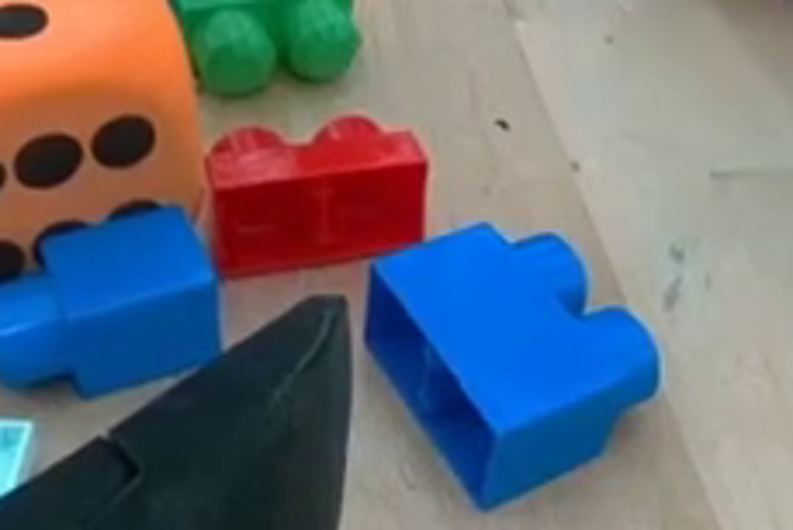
Let's figure out how wide the blue block at <517, 375> is. Reply in plain English.
Edge to edge, the blue block at <517, 375> spans 2.3 inches.

wondering how long the red block at <316, 202> is
Reply in plain English.
The maximum extent of the red block at <316, 202> is roughly 2.4 inches.

the red block at <316, 202> how wide
Reply in plain English.
The breadth of the red block at <316, 202> is about 1.4 inches.

